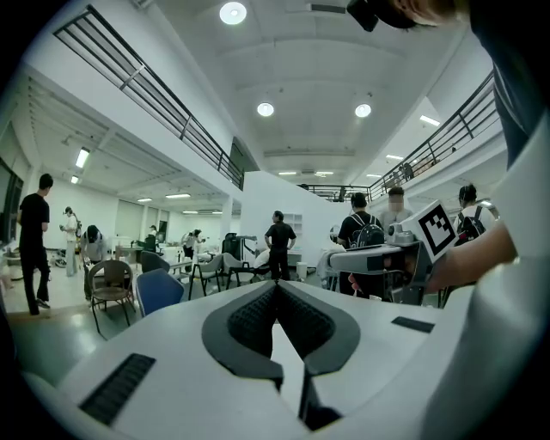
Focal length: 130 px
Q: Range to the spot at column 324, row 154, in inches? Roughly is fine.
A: That's 291 in.
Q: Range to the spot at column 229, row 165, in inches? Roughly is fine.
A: That's 192 in.
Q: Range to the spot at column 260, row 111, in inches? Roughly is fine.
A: That's 158 in.
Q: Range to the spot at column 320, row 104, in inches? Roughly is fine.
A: That's 161 in.
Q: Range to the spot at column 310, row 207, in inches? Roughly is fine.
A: That's 206 in.
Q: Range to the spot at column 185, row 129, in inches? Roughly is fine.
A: That's 94 in.
